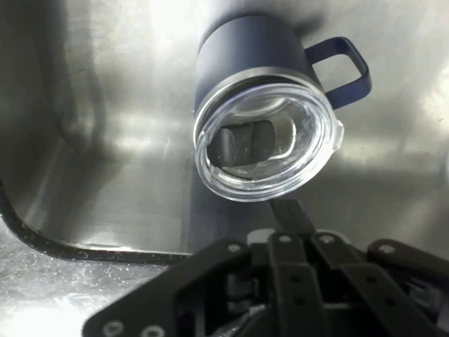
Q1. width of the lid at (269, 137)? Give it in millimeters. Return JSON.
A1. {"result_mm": 90}

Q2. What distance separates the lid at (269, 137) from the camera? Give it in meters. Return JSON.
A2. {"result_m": 0.232}

